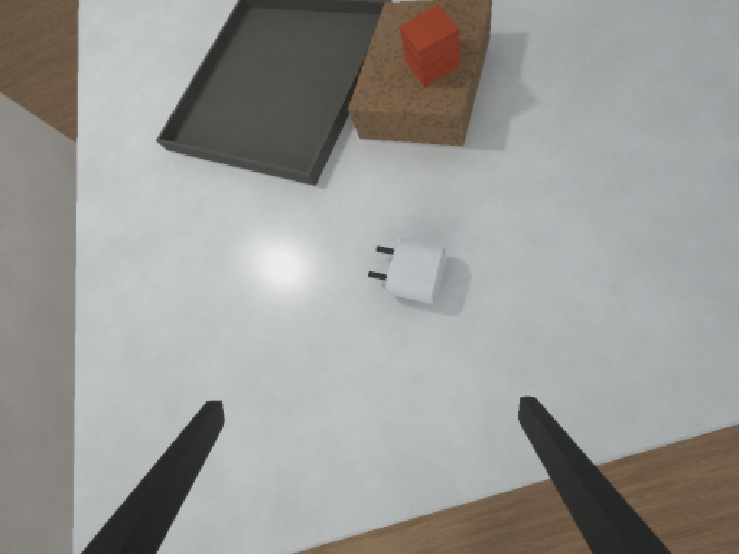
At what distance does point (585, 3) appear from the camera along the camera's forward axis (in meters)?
0.297

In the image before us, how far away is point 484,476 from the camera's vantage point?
21.2 centimetres

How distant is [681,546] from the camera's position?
814 millimetres

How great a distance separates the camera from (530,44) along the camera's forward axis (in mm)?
297

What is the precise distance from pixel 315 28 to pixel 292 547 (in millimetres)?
423

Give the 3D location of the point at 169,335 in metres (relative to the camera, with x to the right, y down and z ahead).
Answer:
(-0.156, 0.046, 0.293)

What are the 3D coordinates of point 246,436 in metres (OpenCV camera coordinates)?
(-0.083, 0.107, 0.253)

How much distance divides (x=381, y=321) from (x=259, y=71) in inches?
10.82

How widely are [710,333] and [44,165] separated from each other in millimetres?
956

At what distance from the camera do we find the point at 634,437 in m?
0.201

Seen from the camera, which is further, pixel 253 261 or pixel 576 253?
pixel 253 261

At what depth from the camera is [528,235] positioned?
24.9cm

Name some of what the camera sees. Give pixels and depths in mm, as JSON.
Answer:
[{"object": "cube", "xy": [430, 45], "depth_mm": 239}, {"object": "plug", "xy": [413, 270], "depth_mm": 238}, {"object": "tray", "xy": [274, 87], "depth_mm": 348}, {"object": "box", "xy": [400, 93], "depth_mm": 270}]

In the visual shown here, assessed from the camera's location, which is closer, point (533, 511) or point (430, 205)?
point (430, 205)

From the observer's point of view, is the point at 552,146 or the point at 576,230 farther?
the point at 552,146

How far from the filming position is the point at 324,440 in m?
0.240

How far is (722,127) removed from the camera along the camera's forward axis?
9.47 inches

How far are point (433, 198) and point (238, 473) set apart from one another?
0.757ft
